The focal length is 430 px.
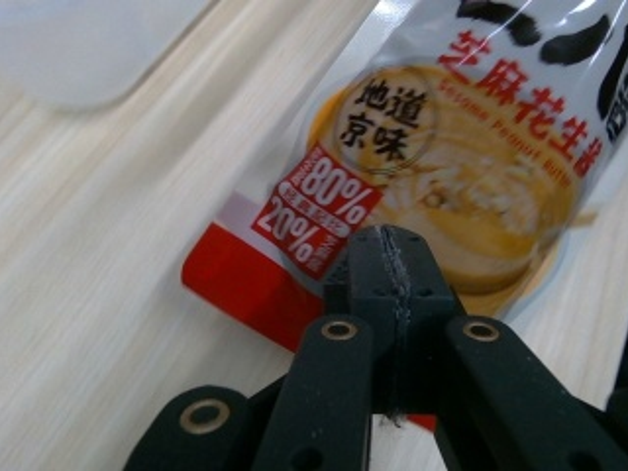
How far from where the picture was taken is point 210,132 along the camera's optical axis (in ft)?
0.52

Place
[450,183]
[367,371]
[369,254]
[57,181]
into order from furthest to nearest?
[57,181], [450,183], [369,254], [367,371]

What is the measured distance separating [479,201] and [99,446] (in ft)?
0.42

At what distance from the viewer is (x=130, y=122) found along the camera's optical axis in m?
0.16

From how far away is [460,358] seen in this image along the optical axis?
0.06 meters

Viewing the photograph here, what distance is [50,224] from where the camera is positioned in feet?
0.47

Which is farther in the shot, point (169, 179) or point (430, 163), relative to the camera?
point (169, 179)

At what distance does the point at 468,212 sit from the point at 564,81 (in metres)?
0.05

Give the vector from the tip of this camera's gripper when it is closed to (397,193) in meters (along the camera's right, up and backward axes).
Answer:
(0.007, 0.020, -0.012)

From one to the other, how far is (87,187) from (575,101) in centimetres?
15.8

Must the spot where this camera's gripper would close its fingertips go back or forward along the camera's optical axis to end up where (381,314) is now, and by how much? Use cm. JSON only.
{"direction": "back", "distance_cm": 3.6}

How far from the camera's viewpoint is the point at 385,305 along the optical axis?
7.6 cm

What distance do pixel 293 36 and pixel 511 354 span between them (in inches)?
6.07

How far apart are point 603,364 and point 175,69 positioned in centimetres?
18.8

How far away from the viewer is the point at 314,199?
12.6 cm

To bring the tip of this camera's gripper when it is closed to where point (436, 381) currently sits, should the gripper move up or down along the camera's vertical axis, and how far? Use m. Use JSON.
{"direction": "down", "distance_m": 0.019}

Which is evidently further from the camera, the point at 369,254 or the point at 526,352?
the point at 369,254

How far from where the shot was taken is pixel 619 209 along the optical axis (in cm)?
16.1

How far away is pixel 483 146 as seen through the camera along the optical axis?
123mm

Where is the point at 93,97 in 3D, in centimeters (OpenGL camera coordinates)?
(-7.7, 4.8, -15.4)

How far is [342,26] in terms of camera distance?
0.18 meters

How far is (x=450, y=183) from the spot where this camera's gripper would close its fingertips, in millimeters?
34

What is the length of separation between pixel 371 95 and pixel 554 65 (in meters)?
0.06

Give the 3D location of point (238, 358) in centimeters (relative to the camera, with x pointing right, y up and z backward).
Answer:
(-2.3, -3.8, -13.3)

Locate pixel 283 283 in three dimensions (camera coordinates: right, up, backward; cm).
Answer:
(-0.9, -1.4, -12.6)

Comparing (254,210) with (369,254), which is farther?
(254,210)

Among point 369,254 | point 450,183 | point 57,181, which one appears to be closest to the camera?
point 369,254
